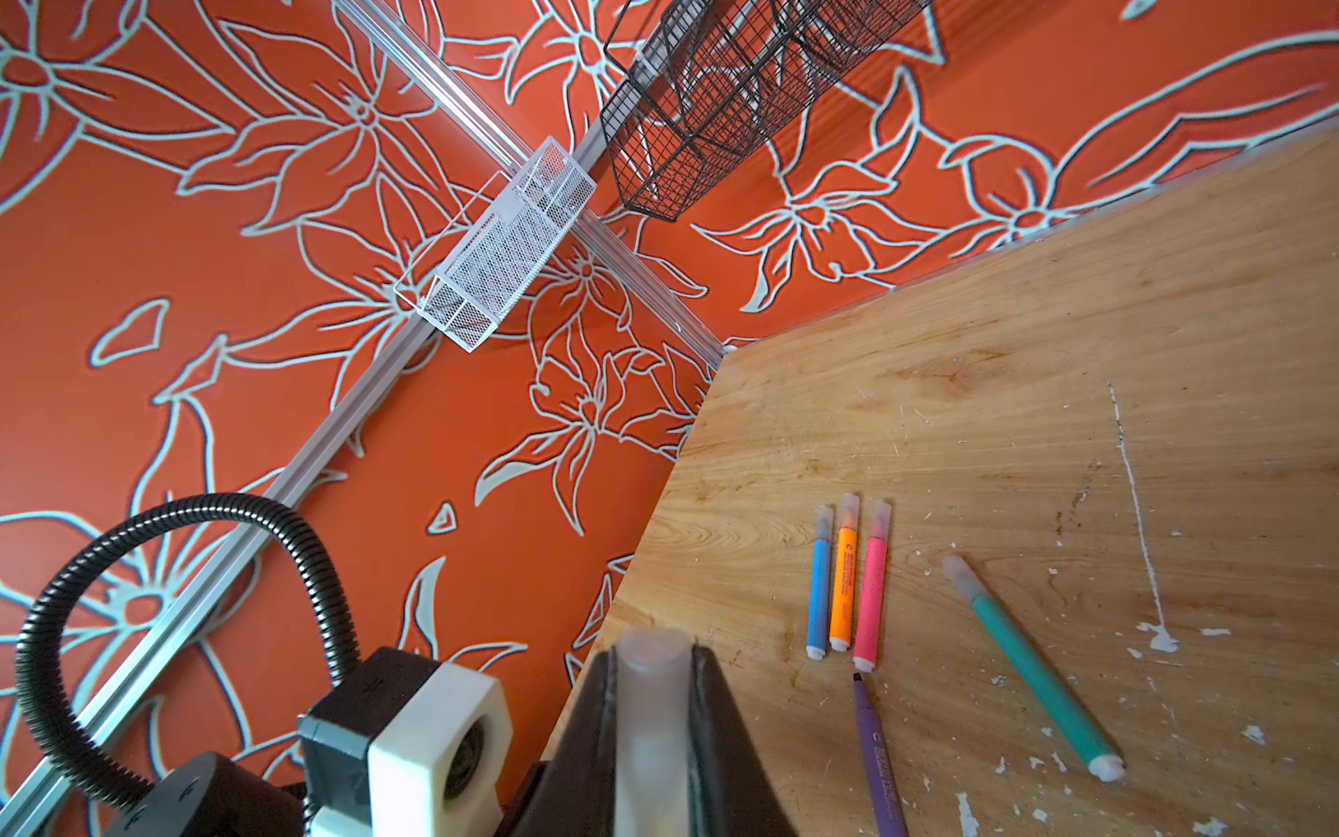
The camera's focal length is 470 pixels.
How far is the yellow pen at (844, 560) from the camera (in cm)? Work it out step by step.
Physical span ~ 13.5 cm
Edges: (839, 651), (849, 493)
Apparent span = sqrt((849 - 839)**2 + (651 - 493)**2) = 158 px
Distance from the camera = focal length * physical span / apparent span = 470 * 13.5 / 158 = 40.2 cm
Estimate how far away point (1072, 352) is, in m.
0.377
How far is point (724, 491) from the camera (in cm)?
62.9
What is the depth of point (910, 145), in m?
0.496
